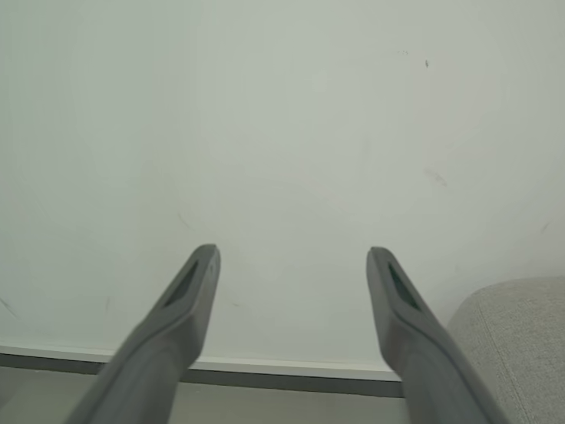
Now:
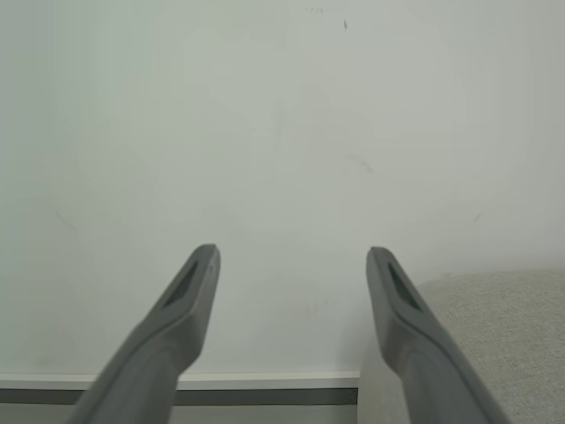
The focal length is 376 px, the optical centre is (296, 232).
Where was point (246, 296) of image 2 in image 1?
[328, 293]
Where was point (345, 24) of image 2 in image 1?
[427, 64]
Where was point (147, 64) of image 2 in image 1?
[262, 99]
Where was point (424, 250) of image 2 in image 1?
[492, 258]
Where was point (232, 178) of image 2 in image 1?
[323, 191]
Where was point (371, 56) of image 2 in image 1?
[449, 90]
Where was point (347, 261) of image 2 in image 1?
[420, 265]
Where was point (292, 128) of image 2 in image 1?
[378, 150]
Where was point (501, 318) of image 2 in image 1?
[563, 311]
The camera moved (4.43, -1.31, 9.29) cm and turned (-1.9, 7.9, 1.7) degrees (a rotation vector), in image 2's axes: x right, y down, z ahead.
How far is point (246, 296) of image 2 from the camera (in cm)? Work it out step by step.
Match in image 1: (328, 293)
Lens distortion: small
Without the rotation = (328, 293) rotated by (1.9, -7.9, -1.7) degrees = (278, 280)
Shift in x = 278 - 246 = 32 px
Pixels from centre = 278 - 296 = -18 px
Depth = (focal length * move right - pixels from centre * move ahead) / shift = (376 * 4.43 - (-18) * 9.29) / 32 = (1665.68 - (-167.22)) / 32 = 1832.9 / 32 = 57.3 cm
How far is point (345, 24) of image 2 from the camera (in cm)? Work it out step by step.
Match in image 1: (427, 64)
Lens distortion: small
Without the rotation = (427, 64) rotated by (1.9, -7.9, -1.7) degrees = (368, 52)
Shift in y = 52 - 24 = 28 px
Pixels from centre = 52 - 232 = -180 px
Depth = (focal length * move down - pixels from centre * move ahead) / shift = (376 * (-1.31) - (-180) * 9.29) / 28 = (-492.56 - (-1672.2)) / 28 = 1179.64 / 28 = 42.1 cm
